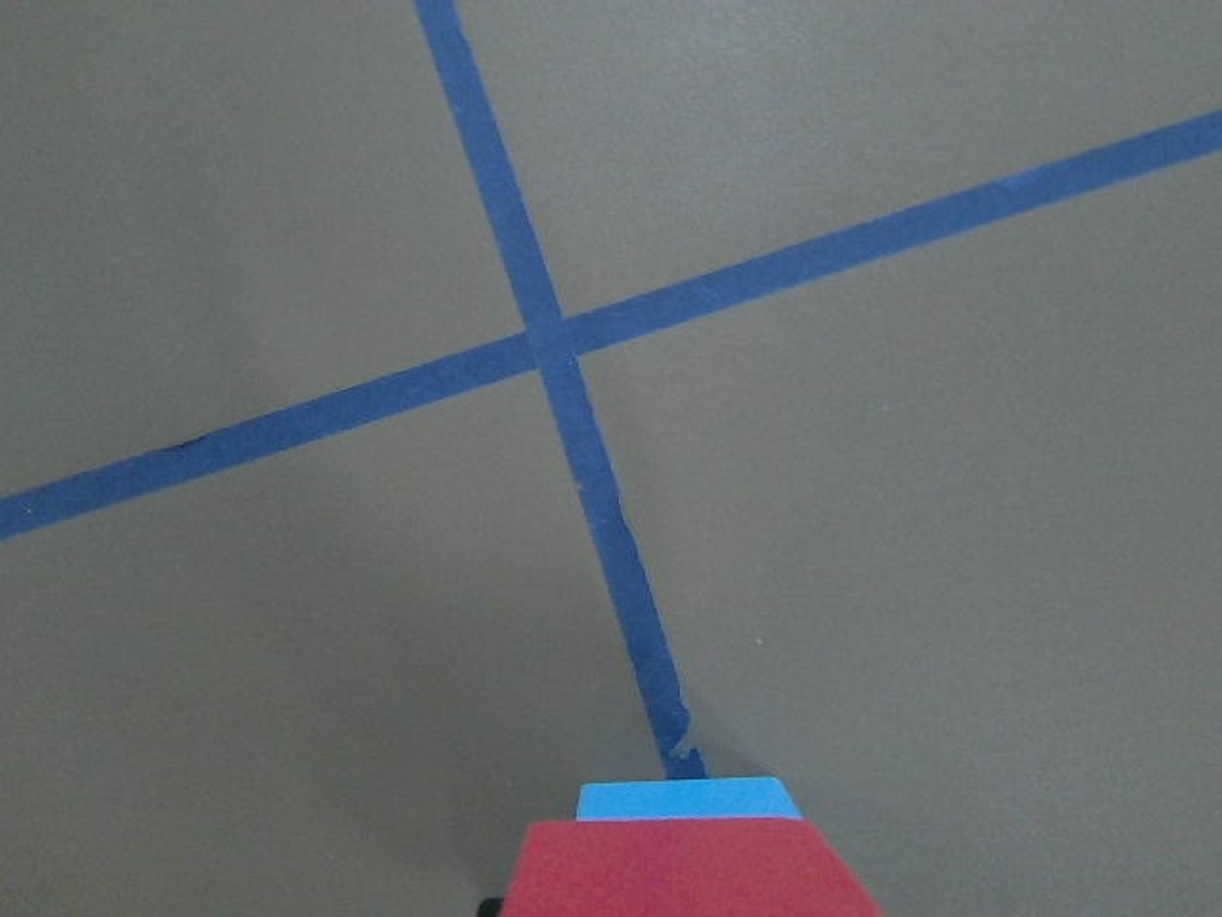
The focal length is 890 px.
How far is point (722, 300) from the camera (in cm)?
22.5
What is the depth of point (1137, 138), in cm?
22.6
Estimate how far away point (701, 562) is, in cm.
22.1
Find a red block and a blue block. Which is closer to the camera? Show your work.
Red block: pixel (669, 868), depth ≈ 14.0 cm
Blue block: pixel (732, 797), depth ≈ 19.9 cm
Depths: 14.0 < 19.9
Closer: red block
